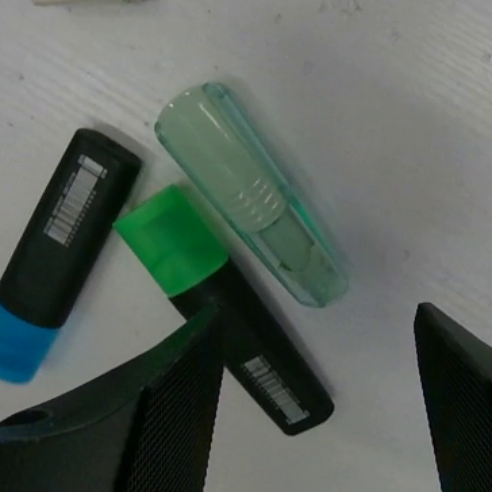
Suppose the green cap at (166, 231) is slid to the left in the camera's view while the gripper stays still. Relative to the gripper, is the green cap at (166, 231) moving away from it or toward it?
[1] toward it [2] away from it
Answer: [2] away from it
If the gripper must move toward the green cap at (166, 231), should it shift left or right in this view?
[1] right [2] left
Answer: [2] left
